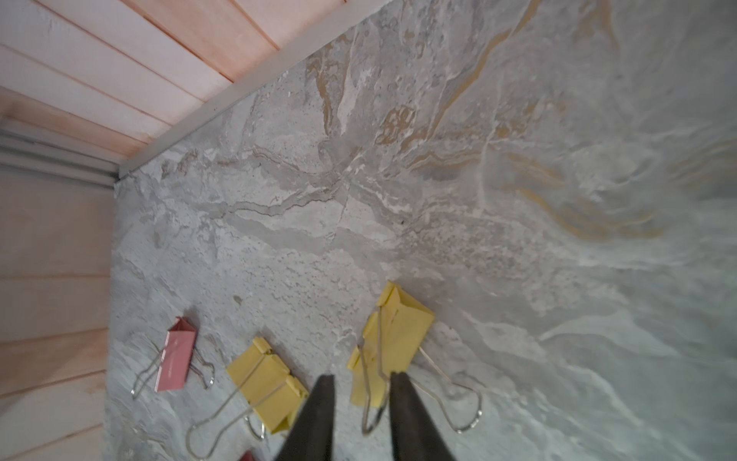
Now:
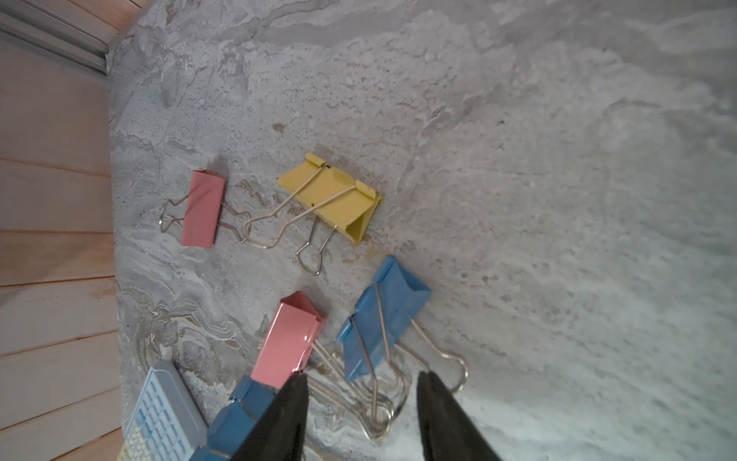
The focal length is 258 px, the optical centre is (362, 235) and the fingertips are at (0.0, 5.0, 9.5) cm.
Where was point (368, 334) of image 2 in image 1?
out of view
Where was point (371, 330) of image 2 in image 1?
out of view
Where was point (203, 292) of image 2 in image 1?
[174, 424]
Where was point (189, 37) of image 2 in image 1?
[176, 197]
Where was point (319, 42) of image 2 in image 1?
[268, 242]
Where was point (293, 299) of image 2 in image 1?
[242, 458]
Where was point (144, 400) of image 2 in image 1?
out of view
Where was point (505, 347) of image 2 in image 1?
out of view
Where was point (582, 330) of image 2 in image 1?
out of view
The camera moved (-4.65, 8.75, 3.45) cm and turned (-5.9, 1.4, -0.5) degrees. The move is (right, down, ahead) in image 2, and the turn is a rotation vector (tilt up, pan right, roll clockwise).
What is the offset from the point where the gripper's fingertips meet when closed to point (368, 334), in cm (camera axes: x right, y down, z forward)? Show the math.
Match in image 1: out of view, so can't triangulate
Depth ≈ 11.8 cm
Right of the camera ≈ 0.3 cm
Down from the camera ≈ 4.2 cm
From the fingertips = (right, down, depth) − fingertips = (0.3, 4.2, 11.8) − (0.0, 5.0, 9.5) = (0.3, -0.8, 2.3) cm
If I closed now, would that point be between the fingertips? no
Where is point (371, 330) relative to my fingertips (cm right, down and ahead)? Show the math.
Match in image 1: out of view, so can't triangulate
Depth ≈ 11.7 cm
Right of the camera ≈ 0.4 cm
Down from the camera ≈ 4.0 cm
From the fingertips = (right, down, depth) − fingertips = (0.4, 4.0, 11.7) − (0.0, 5.0, 9.5) = (0.4, -1.0, 2.2) cm
If I closed now, would that point be between the fingertips? no
